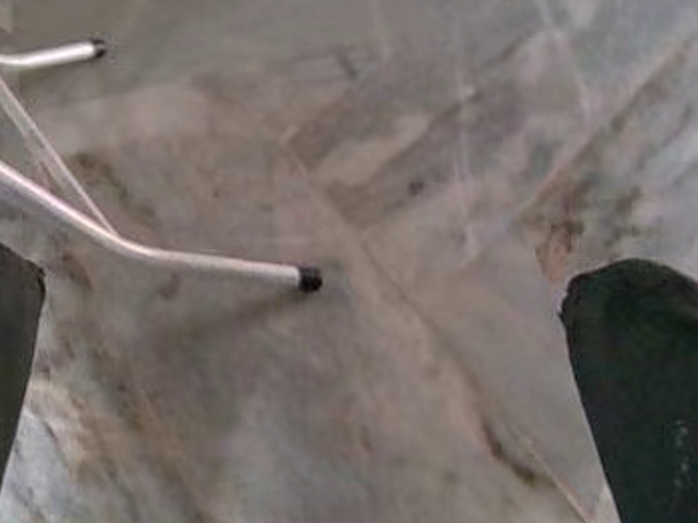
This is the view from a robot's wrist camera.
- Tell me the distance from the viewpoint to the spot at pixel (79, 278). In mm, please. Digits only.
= 926
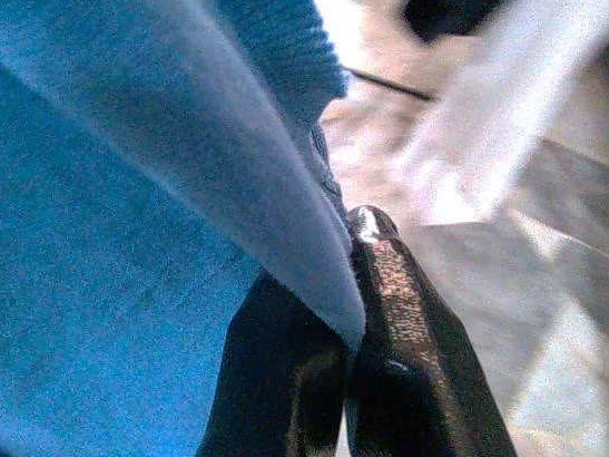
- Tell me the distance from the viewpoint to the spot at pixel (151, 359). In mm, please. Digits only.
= 101
